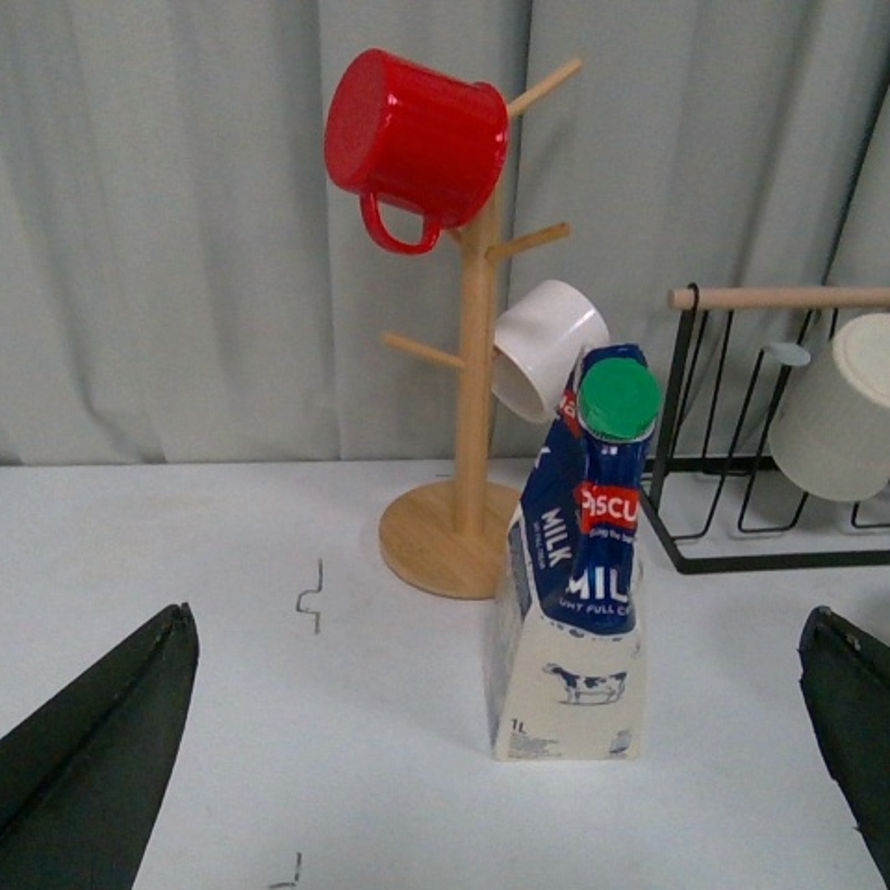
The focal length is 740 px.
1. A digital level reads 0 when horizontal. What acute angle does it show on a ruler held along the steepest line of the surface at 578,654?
82 degrees.
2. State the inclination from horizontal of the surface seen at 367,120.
71 degrees.
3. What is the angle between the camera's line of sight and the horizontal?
30 degrees.
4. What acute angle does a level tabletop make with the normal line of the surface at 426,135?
2 degrees.
